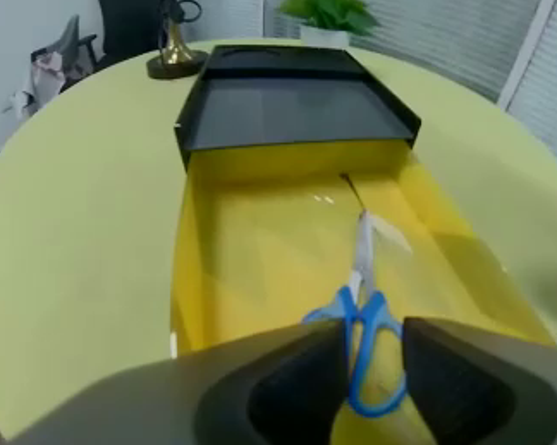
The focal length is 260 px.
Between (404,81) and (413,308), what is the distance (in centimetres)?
54.1

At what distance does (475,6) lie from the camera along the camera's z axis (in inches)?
15.97

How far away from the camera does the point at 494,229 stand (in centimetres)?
20.5

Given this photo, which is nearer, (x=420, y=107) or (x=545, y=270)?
(x=545, y=270)

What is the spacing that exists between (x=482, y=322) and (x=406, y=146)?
166 millimetres

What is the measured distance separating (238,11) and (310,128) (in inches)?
53.75

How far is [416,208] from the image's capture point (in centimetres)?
21.3

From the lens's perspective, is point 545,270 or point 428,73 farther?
point 428,73

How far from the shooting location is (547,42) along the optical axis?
0.313m

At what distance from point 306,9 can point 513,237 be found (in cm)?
47.5

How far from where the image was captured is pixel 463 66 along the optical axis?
528mm

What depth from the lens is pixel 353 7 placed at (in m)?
0.377

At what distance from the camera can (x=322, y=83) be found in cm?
28.6

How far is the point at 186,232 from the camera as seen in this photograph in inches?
6.96

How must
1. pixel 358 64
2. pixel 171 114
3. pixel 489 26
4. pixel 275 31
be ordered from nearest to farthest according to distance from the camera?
1. pixel 358 64
2. pixel 171 114
3. pixel 489 26
4. pixel 275 31

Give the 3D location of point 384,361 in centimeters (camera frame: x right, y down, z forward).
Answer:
(5.9, 8.8, 14.2)

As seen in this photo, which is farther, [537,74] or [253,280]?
[537,74]

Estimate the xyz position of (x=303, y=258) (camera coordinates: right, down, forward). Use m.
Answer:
(0.018, 0.027, 0.197)

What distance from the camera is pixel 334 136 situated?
0.681ft

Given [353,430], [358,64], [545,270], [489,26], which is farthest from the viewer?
[489,26]

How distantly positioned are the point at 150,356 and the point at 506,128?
62.3 centimetres

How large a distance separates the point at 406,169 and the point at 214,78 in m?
0.242

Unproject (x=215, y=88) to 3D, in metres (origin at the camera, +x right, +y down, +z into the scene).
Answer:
(-0.075, -0.143, 0.272)
